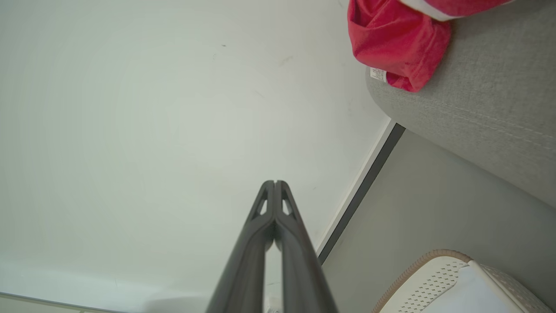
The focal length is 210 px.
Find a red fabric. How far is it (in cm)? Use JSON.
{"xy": [400, 40], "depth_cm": 20.3}
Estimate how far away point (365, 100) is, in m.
0.622
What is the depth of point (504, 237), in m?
0.375
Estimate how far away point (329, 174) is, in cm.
73.8
